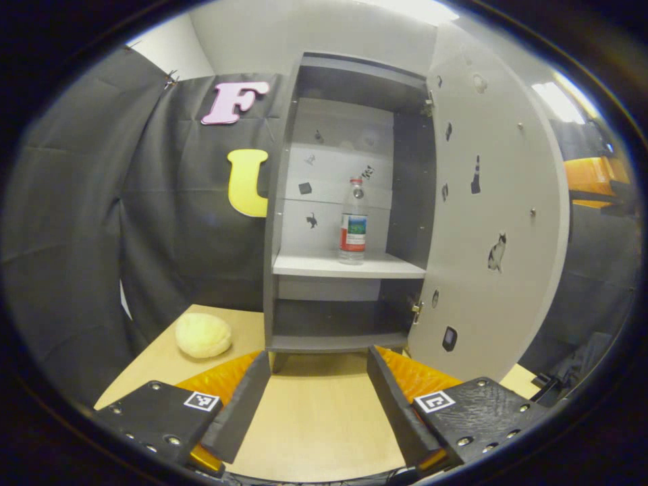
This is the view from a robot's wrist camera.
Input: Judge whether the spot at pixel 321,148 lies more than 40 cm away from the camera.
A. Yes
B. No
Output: A. Yes
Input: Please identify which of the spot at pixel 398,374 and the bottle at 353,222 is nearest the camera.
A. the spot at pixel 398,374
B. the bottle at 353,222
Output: A. the spot at pixel 398,374
